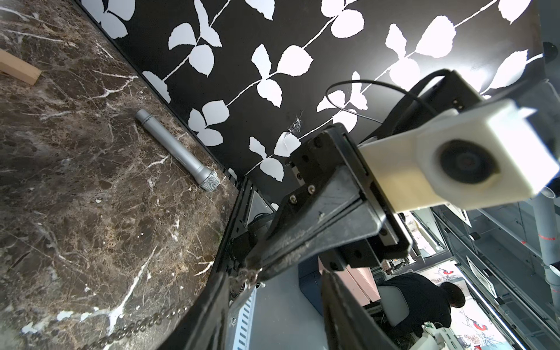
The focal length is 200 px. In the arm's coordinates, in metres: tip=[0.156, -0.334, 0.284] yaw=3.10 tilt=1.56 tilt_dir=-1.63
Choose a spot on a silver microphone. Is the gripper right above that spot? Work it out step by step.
Silver microphone: at (205, 175)
Going straight down, the gripper lands at: (275, 280)
Offset right in the picture ≈ 0.009 m (as if seen from straight overhead; perspective puts the point's pixel left of the landing spot)
Offset up in the picture ≈ 0.360 m
Picture right, in the arm's axes = (cos(yaw), sin(yaw)) = (cos(3.10), sin(3.10)) = (-0.999, 0.042)
Picture up, in the arm's axes = (-sin(yaw), cos(yaw)) = (-0.042, -0.999)
Move = offset right × picture right + offset up × picture up = 0.009 × (-0.999, 0.042) + 0.360 × (-0.042, -0.999) = (-0.024, -0.359) m
Goal = tip + move = (0.156, -0.334) + (-0.024, -0.359) = (0.132, -0.693) m
Distance to move = √((-0.024)² + (-0.359)²) = 0.360 m
Lined up (within 0.02 m)? 0.360 ≥ 0.02, so no
